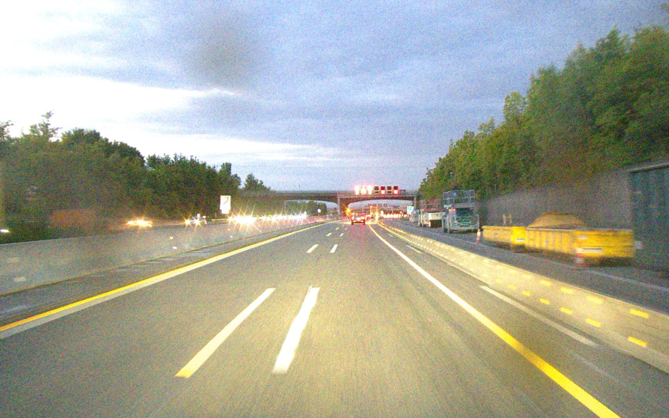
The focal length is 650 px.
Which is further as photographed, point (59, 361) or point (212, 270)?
point (212, 270)

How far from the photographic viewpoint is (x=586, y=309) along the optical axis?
845 centimetres

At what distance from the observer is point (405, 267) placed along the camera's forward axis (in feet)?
60.3

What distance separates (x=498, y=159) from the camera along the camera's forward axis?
60.0 meters

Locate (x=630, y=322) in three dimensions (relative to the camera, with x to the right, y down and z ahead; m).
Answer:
(3.30, 1.20, 7.12)

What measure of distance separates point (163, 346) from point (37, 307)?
3.59 meters

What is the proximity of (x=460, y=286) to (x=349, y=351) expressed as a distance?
6.87 metres

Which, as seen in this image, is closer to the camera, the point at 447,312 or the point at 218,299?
the point at 447,312

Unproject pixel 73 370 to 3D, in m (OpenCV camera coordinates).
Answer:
(-2.49, 1.48, 6.33)

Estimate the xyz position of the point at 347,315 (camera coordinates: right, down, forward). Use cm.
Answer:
(20, 150, 958)

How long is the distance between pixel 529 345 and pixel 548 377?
4.38 ft

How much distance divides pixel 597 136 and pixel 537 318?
1046 inches

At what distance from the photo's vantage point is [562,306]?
9.36 meters

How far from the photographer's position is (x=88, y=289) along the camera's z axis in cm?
1213

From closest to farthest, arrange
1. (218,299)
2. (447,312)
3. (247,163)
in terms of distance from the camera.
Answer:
(447,312) → (218,299) → (247,163)

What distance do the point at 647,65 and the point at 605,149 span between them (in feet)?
17.8

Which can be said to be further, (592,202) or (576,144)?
(576,144)

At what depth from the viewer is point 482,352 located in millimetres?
7079

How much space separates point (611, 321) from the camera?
7.62 m

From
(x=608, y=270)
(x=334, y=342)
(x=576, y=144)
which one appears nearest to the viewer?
(x=334, y=342)

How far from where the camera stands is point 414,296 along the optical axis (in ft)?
38.5

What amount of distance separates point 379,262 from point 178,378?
45.7 feet

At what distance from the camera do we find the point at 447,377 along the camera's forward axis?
19.8 feet
